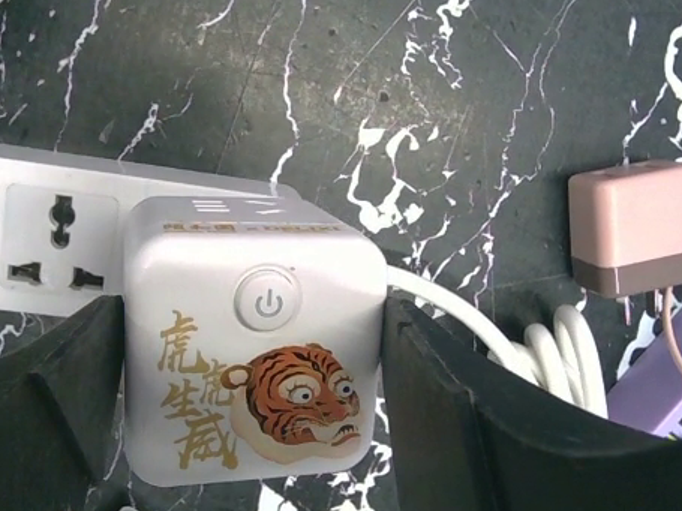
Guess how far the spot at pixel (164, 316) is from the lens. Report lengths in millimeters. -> 129 mm.
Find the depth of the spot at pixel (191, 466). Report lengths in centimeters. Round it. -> 14 cm.
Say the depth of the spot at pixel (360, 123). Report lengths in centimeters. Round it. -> 24 cm.
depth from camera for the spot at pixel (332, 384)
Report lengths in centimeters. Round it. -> 14 cm.
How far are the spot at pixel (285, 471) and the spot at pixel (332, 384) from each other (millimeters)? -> 22 mm.
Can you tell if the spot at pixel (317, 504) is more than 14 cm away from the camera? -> Yes.
